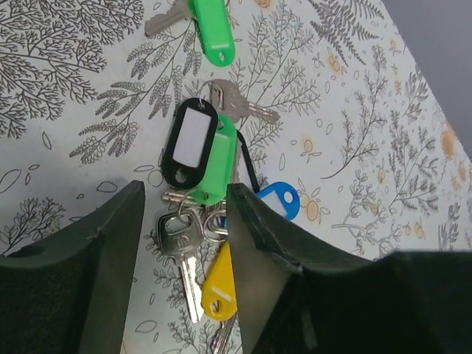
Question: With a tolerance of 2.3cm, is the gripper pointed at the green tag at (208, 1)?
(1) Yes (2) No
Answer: (2)

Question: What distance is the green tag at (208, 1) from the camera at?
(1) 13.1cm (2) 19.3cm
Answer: (2)

